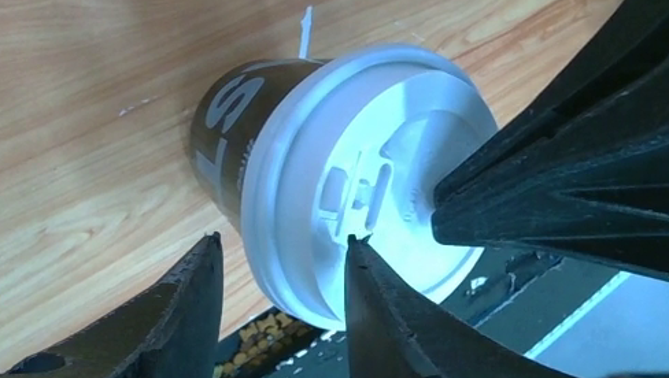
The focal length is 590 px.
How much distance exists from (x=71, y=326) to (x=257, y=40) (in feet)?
0.459

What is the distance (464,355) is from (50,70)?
182 millimetres

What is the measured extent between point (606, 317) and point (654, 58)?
38.0cm

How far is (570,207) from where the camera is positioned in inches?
6.01

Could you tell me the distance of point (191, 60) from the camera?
0.758 feet

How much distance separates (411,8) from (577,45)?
13.2cm

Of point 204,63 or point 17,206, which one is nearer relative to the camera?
point 17,206

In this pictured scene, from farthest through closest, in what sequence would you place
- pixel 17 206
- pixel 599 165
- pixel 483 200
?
pixel 17 206
pixel 483 200
pixel 599 165

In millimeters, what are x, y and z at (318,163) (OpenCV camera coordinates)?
(-4, -6, 151)

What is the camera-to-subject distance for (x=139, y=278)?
24.4 cm

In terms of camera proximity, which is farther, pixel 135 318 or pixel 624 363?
pixel 624 363

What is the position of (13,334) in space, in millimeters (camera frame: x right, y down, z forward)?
(-125, 57, 221)

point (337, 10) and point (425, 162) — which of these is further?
point (337, 10)

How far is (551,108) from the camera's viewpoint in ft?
0.488

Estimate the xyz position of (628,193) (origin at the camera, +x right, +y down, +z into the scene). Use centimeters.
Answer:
(7.0, 0.1, 14.6)

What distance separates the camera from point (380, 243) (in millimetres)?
169

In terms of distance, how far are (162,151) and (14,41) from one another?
67 mm

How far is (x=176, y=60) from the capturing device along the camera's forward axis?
0.228 metres

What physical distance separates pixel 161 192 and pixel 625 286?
380 mm

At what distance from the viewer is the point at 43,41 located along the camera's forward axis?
0.652ft

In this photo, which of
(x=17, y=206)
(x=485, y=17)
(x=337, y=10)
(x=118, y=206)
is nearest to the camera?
(x=17, y=206)

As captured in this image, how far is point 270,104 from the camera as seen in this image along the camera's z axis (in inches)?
7.41

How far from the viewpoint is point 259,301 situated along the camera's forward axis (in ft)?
0.930
